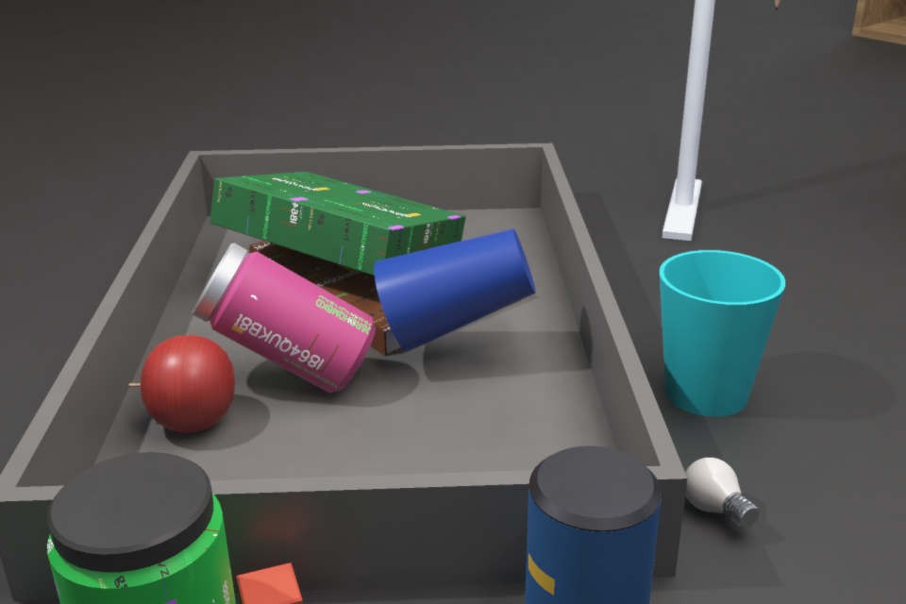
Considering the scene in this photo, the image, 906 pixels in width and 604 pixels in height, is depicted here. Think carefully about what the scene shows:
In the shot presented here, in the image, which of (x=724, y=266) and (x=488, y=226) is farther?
(x=488, y=226)

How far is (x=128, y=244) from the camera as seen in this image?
1.054 m

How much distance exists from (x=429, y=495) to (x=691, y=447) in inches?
9.54

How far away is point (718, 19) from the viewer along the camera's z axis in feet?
6.595

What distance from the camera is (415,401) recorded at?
30.61 inches

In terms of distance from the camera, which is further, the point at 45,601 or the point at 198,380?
the point at 198,380

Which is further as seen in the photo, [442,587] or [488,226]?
[488,226]

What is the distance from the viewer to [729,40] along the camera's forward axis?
185.0cm

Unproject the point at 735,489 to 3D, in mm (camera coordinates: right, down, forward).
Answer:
(182, 121, 641)

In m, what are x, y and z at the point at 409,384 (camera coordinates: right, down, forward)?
(-0.035, 0.066, 0.799)

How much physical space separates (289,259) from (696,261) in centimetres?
39.0

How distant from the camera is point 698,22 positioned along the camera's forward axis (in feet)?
3.319

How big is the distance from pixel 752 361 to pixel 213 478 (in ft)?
1.313

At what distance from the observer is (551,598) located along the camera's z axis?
0.502 m

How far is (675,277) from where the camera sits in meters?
0.774

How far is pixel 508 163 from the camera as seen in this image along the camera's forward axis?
1100 millimetres

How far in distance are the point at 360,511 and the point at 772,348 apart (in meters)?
0.435
